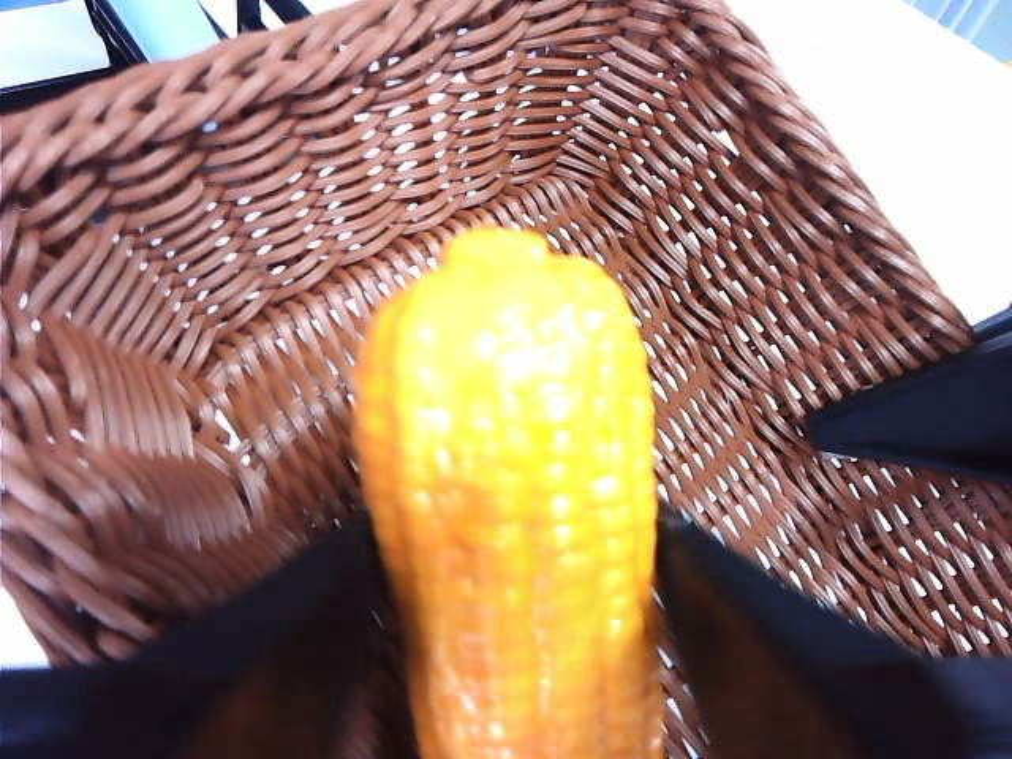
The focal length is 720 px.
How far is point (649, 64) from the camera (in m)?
0.23
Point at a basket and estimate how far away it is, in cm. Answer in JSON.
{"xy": [215, 212], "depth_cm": 20.1}
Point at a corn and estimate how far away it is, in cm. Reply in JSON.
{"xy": [503, 415], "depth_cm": 10.0}
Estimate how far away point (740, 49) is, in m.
0.21
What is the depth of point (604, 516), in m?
0.11
